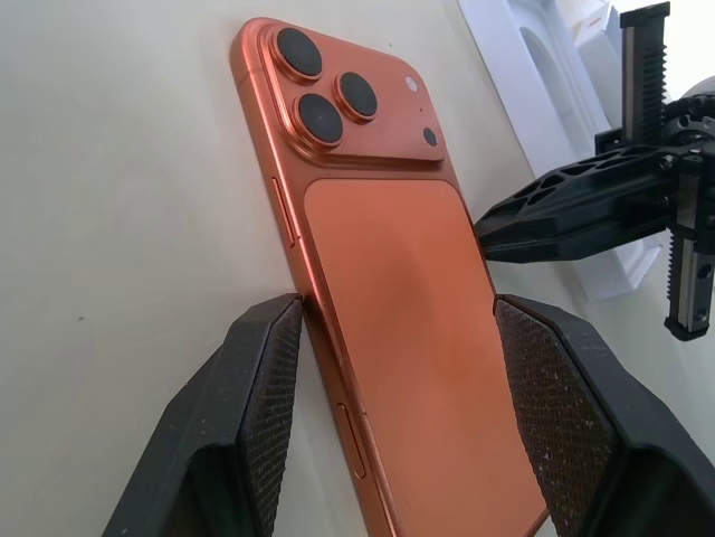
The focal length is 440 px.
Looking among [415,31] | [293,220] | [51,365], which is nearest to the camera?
[51,365]

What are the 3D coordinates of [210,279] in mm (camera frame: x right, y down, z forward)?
(-31, 2, 93)

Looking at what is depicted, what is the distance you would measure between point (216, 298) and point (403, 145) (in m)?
0.079

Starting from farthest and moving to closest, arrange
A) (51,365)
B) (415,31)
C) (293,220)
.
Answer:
(415,31), (293,220), (51,365)

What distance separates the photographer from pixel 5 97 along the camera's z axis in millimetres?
78

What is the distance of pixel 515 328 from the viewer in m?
0.095

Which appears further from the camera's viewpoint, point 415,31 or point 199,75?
point 415,31

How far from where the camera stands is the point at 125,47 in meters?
0.097

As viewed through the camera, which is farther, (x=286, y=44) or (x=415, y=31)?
(x=415, y=31)

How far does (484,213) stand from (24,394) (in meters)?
0.161

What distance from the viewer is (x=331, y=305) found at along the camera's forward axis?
102 mm

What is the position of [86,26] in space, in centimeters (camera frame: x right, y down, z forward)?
(-5.8, -5.2, 9.3)

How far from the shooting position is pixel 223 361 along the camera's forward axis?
0.077 meters

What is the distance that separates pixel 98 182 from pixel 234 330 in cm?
3.9

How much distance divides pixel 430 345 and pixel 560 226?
2.62 inches

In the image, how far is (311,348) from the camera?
104mm

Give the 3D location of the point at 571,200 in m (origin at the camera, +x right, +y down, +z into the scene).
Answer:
(0.072, -0.024, 0.149)

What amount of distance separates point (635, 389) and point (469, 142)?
152mm

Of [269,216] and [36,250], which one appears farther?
[269,216]

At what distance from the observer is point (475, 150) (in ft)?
0.643

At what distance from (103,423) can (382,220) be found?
0.081 metres

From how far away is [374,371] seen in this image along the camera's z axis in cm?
10.3

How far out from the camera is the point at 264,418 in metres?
0.070
